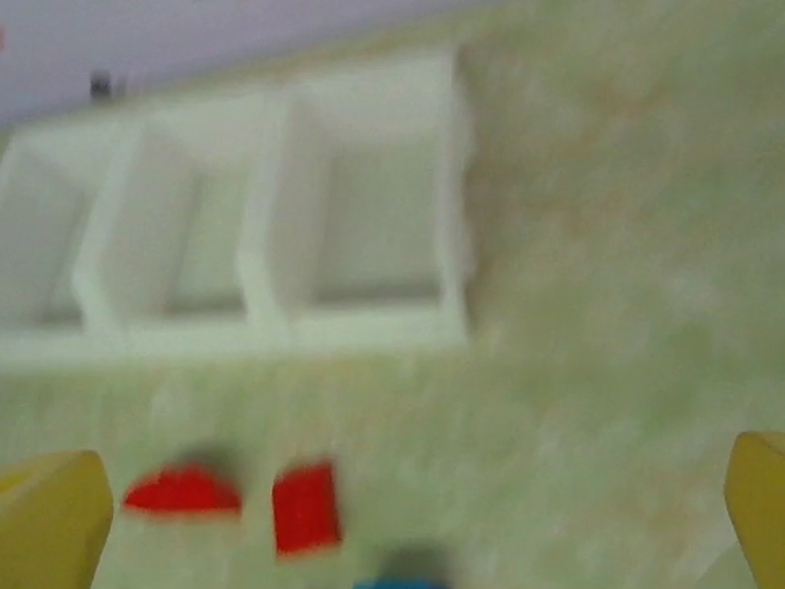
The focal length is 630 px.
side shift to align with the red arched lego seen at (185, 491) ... 5.0 in to the left
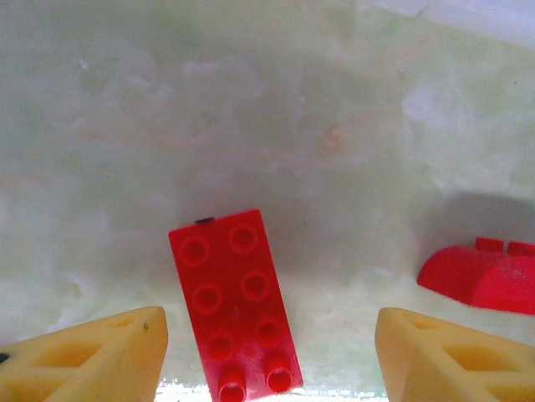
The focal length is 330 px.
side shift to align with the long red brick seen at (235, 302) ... 0.5 in to the left
